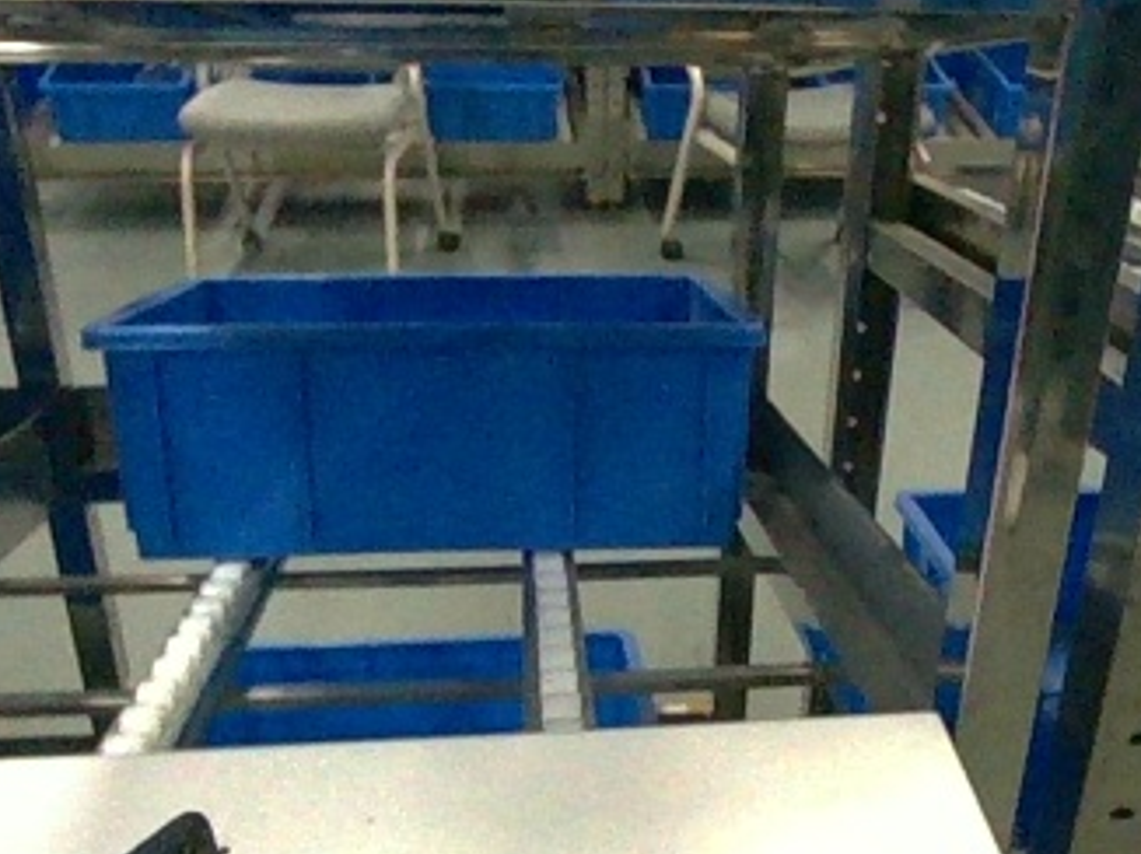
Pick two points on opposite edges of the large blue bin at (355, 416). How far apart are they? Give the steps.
Real size ~ 44.8 cm
Edge pixels: (117, 416), (747, 416)
Size in pixels = 747 - 117 = 630 px
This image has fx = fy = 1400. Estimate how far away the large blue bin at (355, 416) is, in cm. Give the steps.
Distance = focal length * real size / size in pixels = 1400 * 44.8 / 630 = 99.6 cm
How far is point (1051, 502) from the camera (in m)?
0.60
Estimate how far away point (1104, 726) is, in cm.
68.9
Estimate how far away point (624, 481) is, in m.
1.03
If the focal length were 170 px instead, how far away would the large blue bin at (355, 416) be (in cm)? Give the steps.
Distance = focal length * real size / size in pixels = 170 * 44.8 / 630 = 12.1 cm
